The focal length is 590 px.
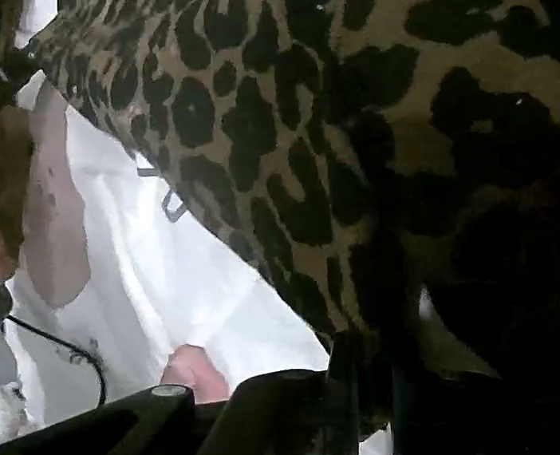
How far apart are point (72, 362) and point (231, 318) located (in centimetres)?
27.4

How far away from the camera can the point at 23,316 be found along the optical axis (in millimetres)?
565

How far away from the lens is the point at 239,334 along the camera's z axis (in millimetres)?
244

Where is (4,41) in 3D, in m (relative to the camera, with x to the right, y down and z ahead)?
(-0.246, -0.156, 0.466)

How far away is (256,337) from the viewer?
23.6 cm

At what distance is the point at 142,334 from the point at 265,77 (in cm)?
22.4

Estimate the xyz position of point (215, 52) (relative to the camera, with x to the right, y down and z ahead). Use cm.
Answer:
(-1.9, -4.9, 16.4)

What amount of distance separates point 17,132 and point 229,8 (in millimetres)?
390

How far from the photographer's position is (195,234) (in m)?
0.255

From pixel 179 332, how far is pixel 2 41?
33.6cm

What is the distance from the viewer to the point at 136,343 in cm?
34.5

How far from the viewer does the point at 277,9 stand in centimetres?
14.3

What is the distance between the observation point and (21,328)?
22.80 inches

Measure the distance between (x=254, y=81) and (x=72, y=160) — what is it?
23.8 centimetres

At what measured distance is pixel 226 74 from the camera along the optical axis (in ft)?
0.524

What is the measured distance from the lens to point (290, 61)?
136 millimetres

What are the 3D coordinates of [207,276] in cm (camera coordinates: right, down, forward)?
(-3.2, 2.1, 25.6)
